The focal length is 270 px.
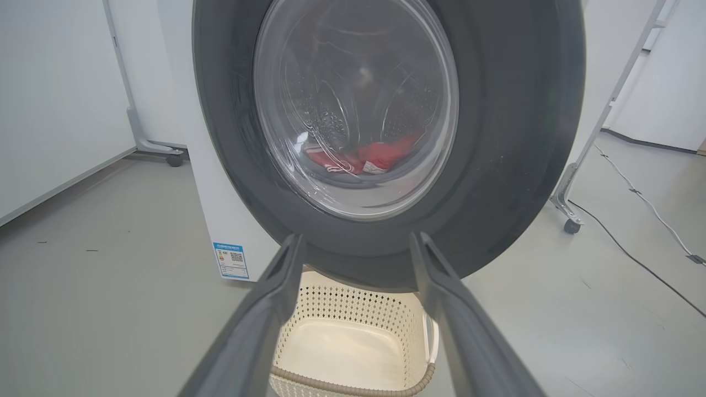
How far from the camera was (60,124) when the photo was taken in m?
0.666

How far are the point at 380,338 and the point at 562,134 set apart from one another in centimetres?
45.4

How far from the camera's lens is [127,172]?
0.835 metres

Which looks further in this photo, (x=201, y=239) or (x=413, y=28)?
(x=201, y=239)

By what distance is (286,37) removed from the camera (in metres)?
0.344

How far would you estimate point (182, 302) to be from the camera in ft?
1.776

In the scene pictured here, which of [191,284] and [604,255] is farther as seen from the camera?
[604,255]

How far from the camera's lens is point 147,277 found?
0.566 metres

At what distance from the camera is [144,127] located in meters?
0.893

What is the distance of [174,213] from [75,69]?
0.452m

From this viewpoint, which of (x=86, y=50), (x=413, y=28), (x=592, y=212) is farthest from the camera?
(x=592, y=212)

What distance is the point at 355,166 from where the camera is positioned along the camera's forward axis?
460 mm

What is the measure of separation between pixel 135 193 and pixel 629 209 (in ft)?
5.988

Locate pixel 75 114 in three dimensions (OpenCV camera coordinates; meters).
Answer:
(-0.759, -0.260, 0.697)

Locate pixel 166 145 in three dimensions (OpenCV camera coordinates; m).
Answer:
(-0.653, -0.222, 0.924)

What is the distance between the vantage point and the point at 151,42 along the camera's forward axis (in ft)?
2.438

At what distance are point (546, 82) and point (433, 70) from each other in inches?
7.88

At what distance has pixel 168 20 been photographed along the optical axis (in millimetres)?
306

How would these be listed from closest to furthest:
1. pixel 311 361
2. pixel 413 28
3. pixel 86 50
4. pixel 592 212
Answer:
pixel 413 28, pixel 311 361, pixel 86 50, pixel 592 212

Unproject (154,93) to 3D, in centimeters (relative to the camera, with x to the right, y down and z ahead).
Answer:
(-62.6, -36.6, 82.7)

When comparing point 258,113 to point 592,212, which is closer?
point 258,113

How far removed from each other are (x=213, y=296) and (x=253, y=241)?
0.604ft

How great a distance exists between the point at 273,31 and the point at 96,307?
0.585 m
